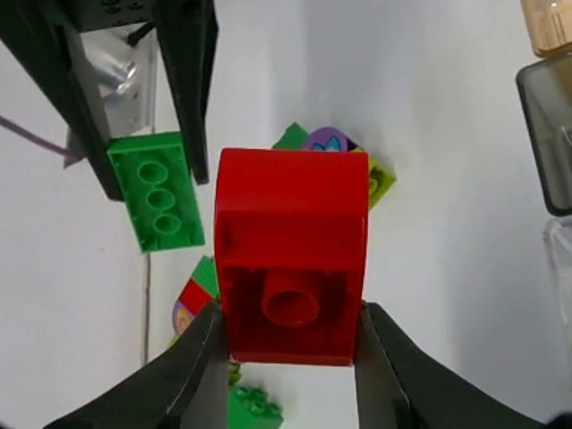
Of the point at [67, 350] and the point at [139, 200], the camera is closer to the point at [139, 200].
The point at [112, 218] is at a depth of 549 mm.
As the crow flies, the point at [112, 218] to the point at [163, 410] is 490 mm.
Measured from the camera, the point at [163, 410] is 82 mm away.
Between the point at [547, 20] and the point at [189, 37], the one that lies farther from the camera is the point at [547, 20].
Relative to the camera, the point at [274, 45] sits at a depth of 495 mm.
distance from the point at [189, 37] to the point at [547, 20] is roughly 228 mm
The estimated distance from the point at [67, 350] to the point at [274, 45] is 326 mm.
